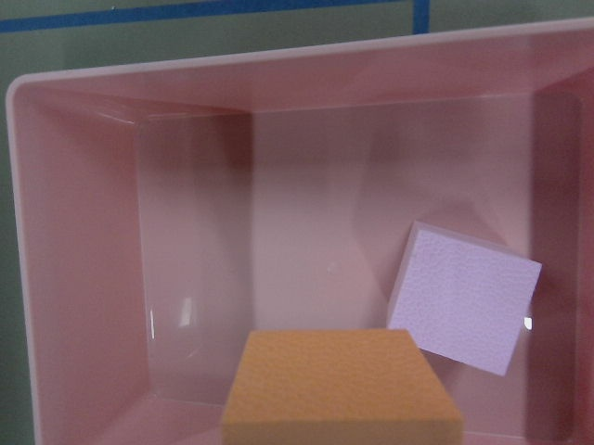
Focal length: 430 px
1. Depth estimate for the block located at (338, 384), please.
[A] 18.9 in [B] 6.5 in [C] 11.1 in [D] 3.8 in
D
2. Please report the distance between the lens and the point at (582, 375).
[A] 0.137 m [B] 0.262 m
B
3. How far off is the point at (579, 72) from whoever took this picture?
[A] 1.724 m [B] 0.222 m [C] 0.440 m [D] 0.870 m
B
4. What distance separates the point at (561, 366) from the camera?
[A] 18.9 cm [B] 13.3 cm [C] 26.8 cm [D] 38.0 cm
C
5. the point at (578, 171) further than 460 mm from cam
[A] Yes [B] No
B
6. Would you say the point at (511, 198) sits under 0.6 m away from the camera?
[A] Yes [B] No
A
